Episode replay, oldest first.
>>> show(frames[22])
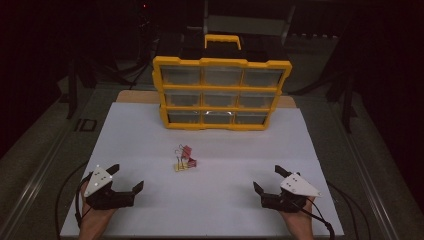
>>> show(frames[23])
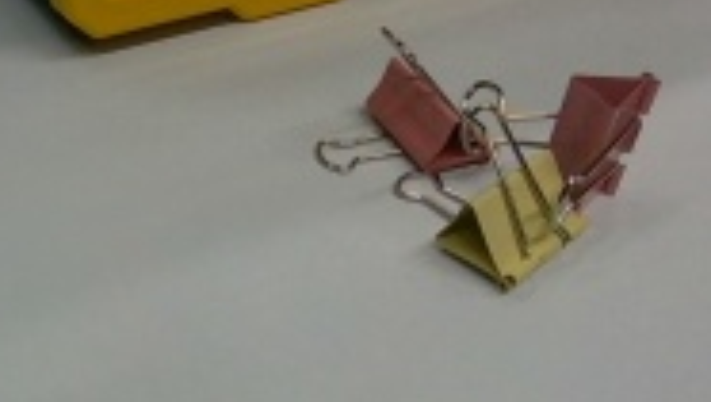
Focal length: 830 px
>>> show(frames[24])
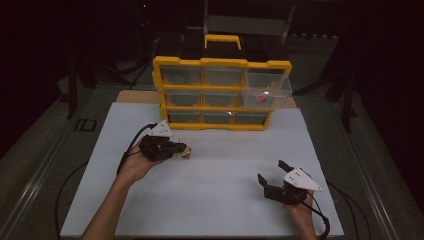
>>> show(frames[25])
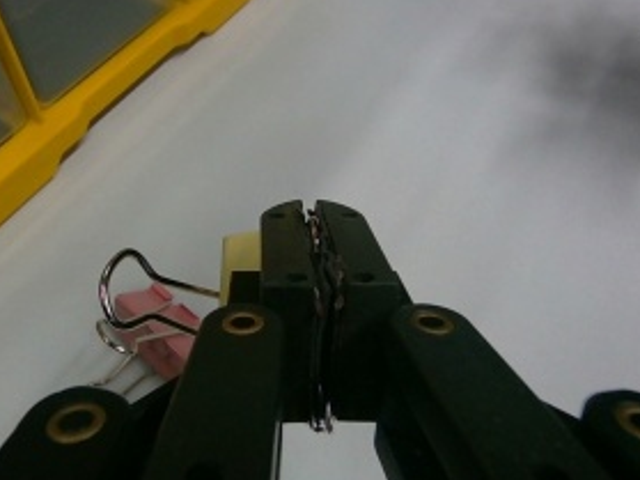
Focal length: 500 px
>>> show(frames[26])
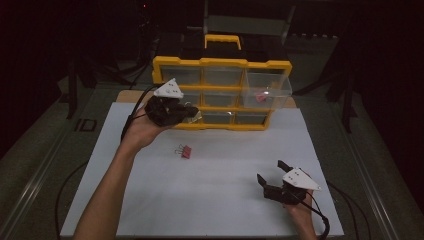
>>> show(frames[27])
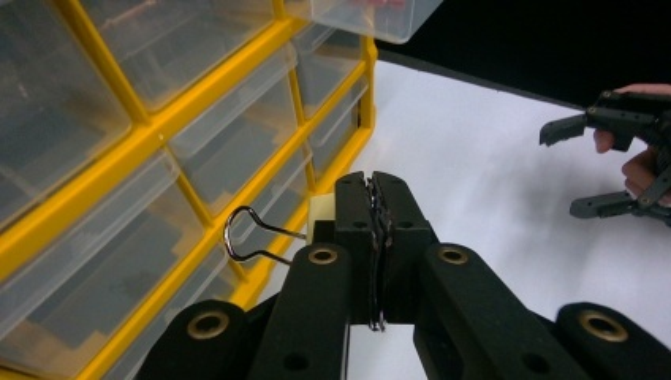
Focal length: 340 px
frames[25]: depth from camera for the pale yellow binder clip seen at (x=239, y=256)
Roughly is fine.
Approximately 4 inches.
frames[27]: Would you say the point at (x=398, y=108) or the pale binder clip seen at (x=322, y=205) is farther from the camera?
The point at (x=398, y=108).
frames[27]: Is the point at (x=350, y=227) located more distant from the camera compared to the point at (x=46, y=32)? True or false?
False.
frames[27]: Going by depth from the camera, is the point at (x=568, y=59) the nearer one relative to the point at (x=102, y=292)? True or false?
False.
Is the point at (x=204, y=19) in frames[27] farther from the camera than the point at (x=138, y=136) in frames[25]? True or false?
False.
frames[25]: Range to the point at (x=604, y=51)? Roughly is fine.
Approximately 14 inches.
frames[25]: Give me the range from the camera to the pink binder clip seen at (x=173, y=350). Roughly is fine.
Approximately 7 inches.
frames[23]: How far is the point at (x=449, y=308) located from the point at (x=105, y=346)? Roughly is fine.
Approximately 4 inches.
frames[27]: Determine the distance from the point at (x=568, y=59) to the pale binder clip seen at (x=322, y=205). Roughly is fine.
Approximately 53 inches.
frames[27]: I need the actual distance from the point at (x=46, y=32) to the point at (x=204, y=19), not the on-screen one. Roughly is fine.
Approximately 3 inches.
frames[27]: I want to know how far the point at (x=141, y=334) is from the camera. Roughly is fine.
Approximately 9 inches.
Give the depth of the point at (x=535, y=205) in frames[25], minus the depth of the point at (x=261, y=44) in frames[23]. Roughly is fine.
-2 inches.
